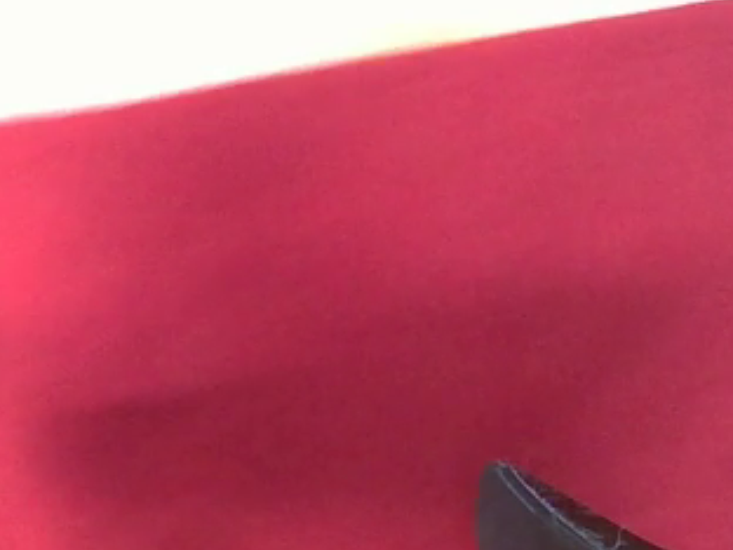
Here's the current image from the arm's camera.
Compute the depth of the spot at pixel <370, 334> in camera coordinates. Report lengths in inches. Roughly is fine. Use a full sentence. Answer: Relative to the camera, the spot at pixel <370, 334> sits at a depth of 6 inches.
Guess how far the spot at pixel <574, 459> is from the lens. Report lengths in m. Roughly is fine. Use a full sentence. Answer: The spot at pixel <574, 459> sits 0.16 meters from the camera.
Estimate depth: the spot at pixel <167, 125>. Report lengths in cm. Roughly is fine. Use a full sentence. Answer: In camera coordinates, the spot at pixel <167, 125> has a depth of 16 centimeters.
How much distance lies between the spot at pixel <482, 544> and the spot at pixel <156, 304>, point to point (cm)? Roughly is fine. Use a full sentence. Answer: A string stretched from the spot at pixel <482, 544> to the spot at pixel <156, 304> would measure 7 centimeters.
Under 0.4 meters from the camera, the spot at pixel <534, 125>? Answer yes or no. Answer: Yes.
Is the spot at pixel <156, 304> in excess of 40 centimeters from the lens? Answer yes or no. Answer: No.
